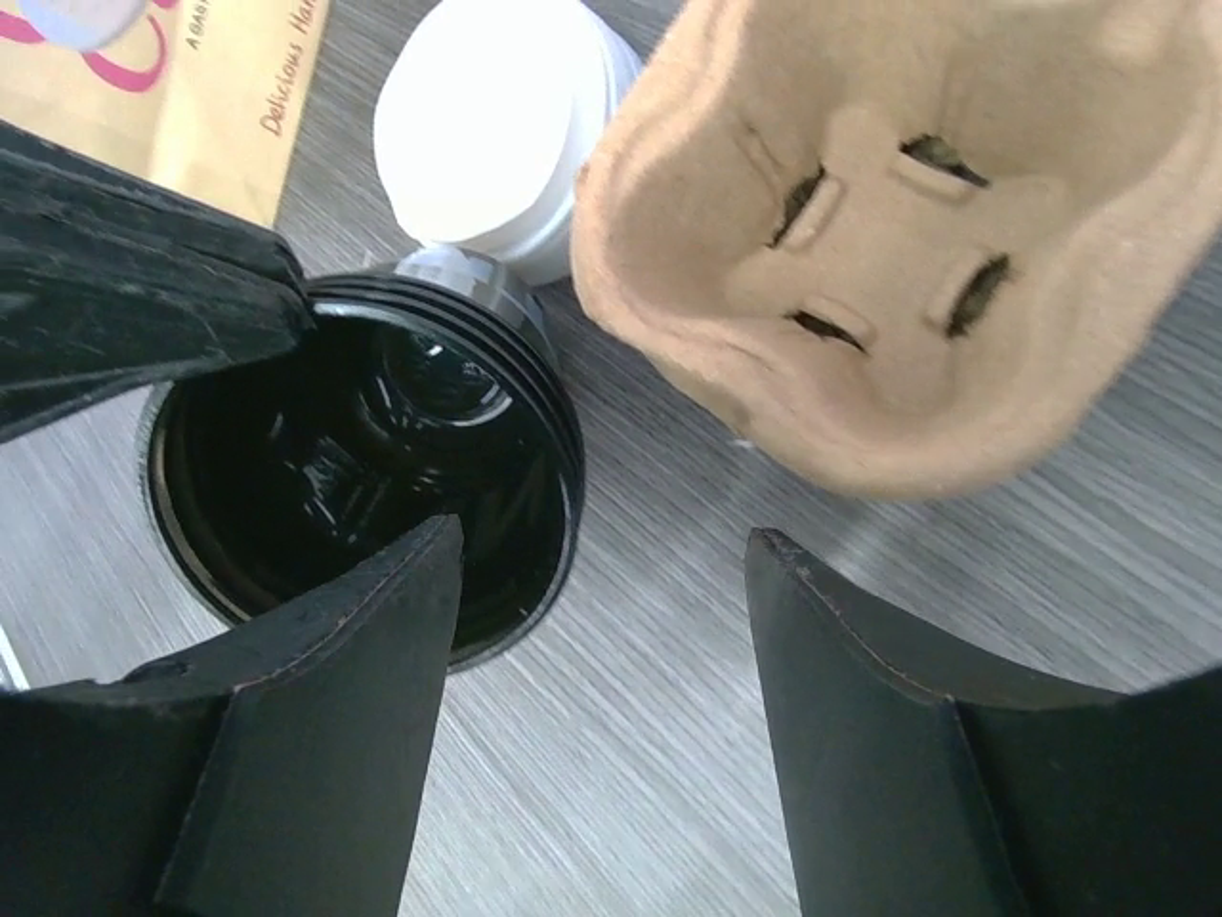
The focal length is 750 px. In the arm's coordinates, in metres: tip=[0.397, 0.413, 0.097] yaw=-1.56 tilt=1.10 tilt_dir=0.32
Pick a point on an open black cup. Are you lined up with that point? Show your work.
Open black cup: pixel (363, 480)
Where the gripper would land, going straight down: (741, 553)
Offset right in the picture ≈ -0.061 m
Offset up in the picture ≈ 0.016 m
Picture right, in the arm's axes = (cos(yaw), sin(yaw)) = (cos(-1.56), sin(-1.56)) = (0.011, -1.000)
Picture up, in the arm's axes = (-sin(yaw), cos(yaw)) = (1.000, 0.011)
Move = offset right * picture right + offset up * picture up = -0.061 * (0.011, -1.000) + 0.016 * (1.000, 0.011) = (0.015, 0.061) m
Target = tip + move = (0.397, 0.413) + (0.015, 0.061) = (0.412, 0.474) m
Length of the move = sqrt(0.015^2 + 0.061^2) = 0.063 m
Lined up (within 0.02 m)? 0.063 >= 0.02, so no
